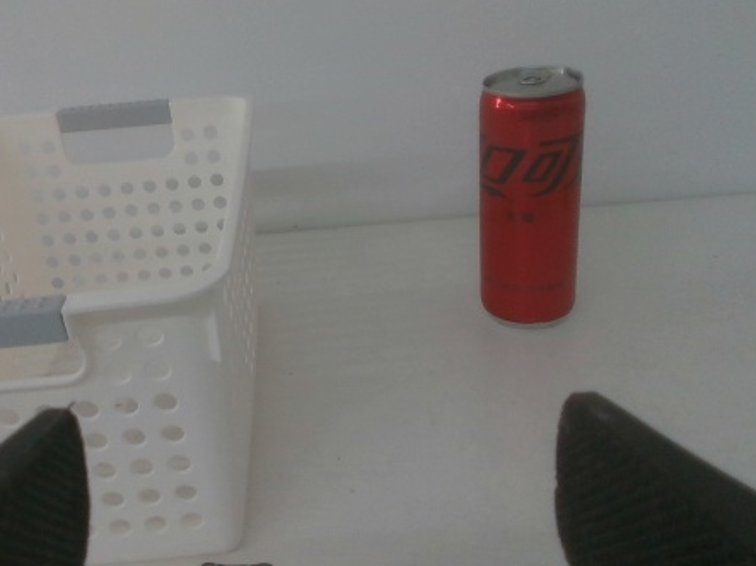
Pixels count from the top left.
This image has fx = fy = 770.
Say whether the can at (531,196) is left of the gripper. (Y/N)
N
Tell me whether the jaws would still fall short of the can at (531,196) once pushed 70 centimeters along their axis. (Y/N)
N
